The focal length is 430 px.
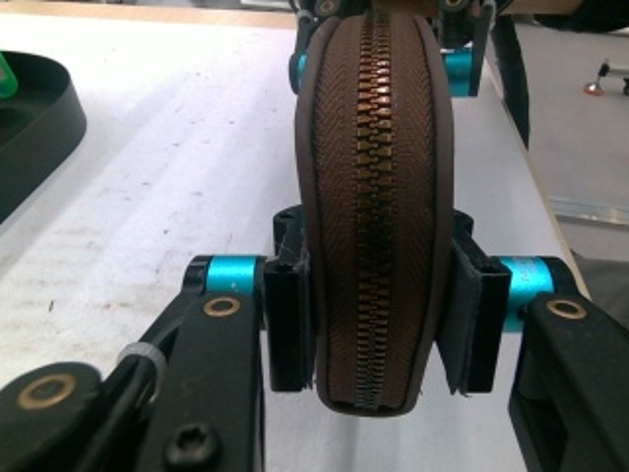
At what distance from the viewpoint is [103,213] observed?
22.8 centimetres

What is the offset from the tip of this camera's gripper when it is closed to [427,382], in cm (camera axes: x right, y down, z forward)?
(2.9, 4.8, 4.6)

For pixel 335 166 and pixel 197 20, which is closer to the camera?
pixel 335 166

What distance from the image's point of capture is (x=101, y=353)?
168 mm

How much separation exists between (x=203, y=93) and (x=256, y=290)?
27.8 centimetres

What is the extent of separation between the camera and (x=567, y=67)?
6.578 ft

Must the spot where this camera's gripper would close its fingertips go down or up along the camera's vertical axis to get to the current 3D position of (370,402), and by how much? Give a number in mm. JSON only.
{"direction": "down", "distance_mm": 29}

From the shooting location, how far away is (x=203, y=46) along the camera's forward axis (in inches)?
15.58

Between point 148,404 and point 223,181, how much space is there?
0.193 metres

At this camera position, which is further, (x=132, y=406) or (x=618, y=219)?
(x=618, y=219)

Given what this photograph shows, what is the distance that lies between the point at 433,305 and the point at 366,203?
0.025 m

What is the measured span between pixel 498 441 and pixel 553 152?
1.585 m

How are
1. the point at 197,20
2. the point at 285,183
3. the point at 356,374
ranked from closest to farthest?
the point at 356,374 < the point at 285,183 < the point at 197,20

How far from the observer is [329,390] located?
3.74 inches

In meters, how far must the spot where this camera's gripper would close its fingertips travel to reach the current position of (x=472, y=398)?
0.080

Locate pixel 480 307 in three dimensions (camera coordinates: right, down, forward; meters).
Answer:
(0.030, 0.013, 0.076)

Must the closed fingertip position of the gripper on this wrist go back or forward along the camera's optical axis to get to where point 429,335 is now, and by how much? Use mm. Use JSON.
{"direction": "back", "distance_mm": 27}

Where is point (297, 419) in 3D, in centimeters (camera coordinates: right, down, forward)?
(-0.6, 6.4, 14.9)

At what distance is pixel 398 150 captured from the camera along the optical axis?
7.5 centimetres

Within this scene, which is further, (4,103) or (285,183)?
(4,103)

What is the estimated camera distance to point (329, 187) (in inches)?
3.03

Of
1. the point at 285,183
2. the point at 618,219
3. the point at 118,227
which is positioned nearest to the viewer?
the point at 118,227

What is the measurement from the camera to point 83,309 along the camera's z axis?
0.600ft

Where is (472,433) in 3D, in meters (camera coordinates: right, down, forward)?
(0.055, 0.069, 0.145)

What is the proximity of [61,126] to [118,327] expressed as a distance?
0.148 m

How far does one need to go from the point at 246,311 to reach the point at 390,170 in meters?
0.035

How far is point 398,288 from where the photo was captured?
0.082 m
